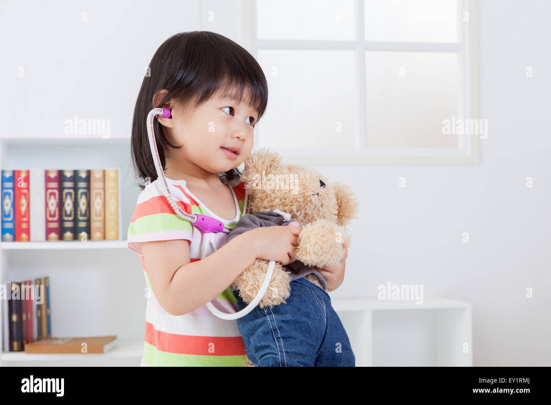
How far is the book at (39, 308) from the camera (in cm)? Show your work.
Edges: (39, 278), (39, 339)
Physical size ≈ 22.2 cm
Size in pixels = 339 - 278 = 61 px
Focal length ≈ 430 px
Depth = focal length × physical size / size in pixels = 430 × 22.2 / 61 = 156.5 cm
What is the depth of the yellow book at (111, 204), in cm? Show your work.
Edges: (111, 168), (111, 240)
Physical size ≈ 25.4 cm
Size in pixels = 240 - 168 = 72 px
Depth = focal length × physical size / size in pixels = 430 × 25.4 / 72 = 151.7 cm
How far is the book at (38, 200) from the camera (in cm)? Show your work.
Edges: (37, 168), (38, 241)
Physical size ≈ 25.6 cm
Size in pixels = √((38 - 37)² + (241 - 168)²) = 73 px
Depth = focal length × physical size / size in pixels = 430 × 25.6 / 73 = 150.8 cm
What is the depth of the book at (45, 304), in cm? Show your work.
Edges: (45, 277), (46, 337)
Physical size ≈ 22.3 cm
Size in pixels = √((46 - 45)² + (337 - 277)²) = 60 px
Depth = focal length × physical size / size in pixels = 430 × 22.3 / 60 = 159.8 cm
